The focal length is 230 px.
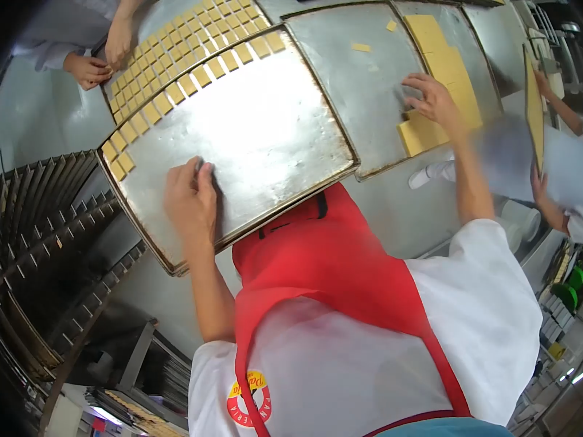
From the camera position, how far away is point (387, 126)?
0.473 m

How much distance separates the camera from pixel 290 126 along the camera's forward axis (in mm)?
379

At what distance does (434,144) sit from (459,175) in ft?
0.564

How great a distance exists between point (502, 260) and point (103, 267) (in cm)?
206.5

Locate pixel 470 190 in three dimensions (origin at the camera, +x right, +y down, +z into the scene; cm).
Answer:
(34.1, -5.7, 32.8)

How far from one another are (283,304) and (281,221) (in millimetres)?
253

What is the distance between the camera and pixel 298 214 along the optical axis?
0.520 m

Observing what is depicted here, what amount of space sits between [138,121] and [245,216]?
0.284 m

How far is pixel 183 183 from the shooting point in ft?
0.988

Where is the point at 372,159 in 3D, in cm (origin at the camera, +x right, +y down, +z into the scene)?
(18.9, -14.2, 49.3)

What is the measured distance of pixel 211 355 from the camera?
270 millimetres

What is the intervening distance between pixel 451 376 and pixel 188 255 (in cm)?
39.0

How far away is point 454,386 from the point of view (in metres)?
0.110

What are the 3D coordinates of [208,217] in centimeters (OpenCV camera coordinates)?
(-12.4, -0.2, 31.7)

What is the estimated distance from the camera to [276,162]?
394 millimetres

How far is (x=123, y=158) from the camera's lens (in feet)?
1.091

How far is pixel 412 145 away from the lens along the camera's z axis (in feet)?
1.548
